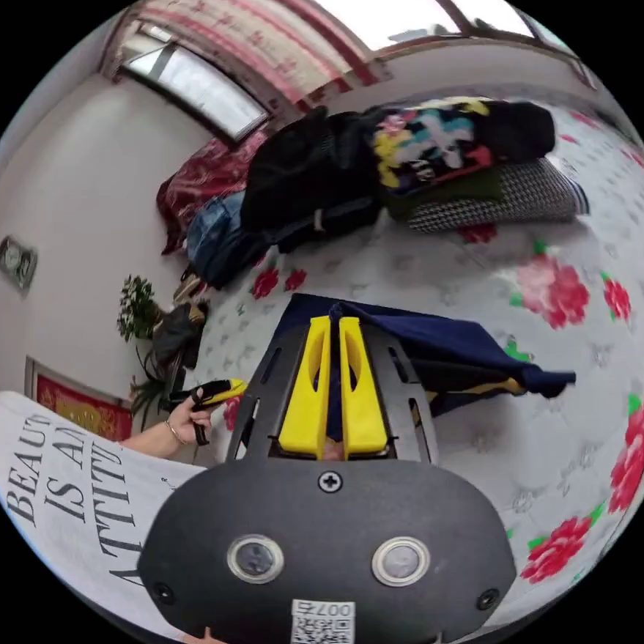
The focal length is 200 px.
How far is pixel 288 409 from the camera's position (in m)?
0.070

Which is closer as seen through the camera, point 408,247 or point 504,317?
point 504,317

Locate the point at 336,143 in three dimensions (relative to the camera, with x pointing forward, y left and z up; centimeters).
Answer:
(31.1, -2.9, 34.9)

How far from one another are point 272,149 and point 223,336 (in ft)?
1.911

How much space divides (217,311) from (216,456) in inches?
21.59

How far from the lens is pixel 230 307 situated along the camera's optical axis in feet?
2.333

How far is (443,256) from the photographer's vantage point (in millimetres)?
314

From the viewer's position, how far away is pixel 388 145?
0.754ft

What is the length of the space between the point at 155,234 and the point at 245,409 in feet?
5.669

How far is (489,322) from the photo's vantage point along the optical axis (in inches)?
9.16

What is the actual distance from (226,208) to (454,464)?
890 millimetres

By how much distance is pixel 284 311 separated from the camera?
48.6 centimetres

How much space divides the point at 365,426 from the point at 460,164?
1.136ft

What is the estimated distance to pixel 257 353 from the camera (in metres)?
0.499

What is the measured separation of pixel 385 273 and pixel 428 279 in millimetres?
86

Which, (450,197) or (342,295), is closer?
(450,197)

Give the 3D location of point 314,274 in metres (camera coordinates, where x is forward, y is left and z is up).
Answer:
(0.498, 0.018, 0.118)

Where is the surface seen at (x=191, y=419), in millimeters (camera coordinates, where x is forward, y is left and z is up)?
(356, 278, -207)

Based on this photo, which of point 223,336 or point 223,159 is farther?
point 223,159

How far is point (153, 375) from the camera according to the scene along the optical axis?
1128 mm

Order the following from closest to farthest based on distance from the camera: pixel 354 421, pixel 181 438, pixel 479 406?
pixel 354 421 < pixel 479 406 < pixel 181 438

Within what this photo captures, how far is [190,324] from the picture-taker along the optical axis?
74.1 centimetres

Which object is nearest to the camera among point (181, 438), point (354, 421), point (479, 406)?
point (354, 421)
